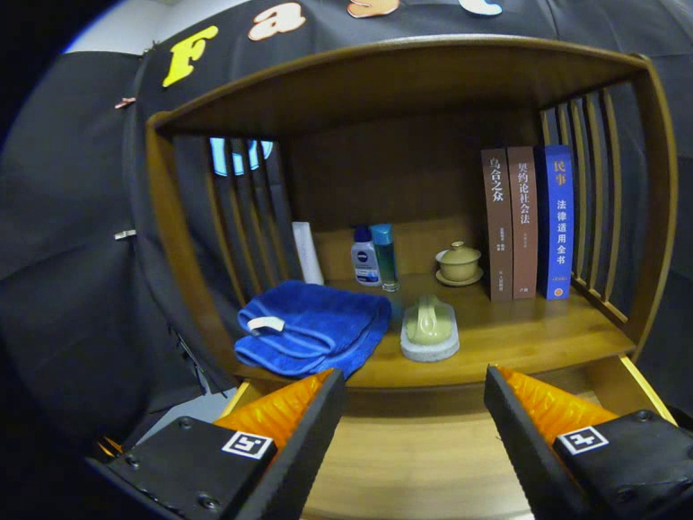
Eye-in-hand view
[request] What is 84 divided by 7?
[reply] 12
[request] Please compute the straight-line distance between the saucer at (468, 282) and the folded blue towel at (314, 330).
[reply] Somewhere around 11.5 inches.
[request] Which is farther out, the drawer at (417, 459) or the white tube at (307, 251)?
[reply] I'd go with the white tube.
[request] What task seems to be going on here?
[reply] Handling items on a shelf
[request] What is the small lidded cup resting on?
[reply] The lidded cup is resting on a saucer.
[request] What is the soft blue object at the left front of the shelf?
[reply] It is a folded blue towel.
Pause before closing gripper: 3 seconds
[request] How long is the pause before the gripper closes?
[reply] The pause before the gripper closes is 3 seconds.
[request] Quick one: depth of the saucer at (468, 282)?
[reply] 19.1 inches or so.
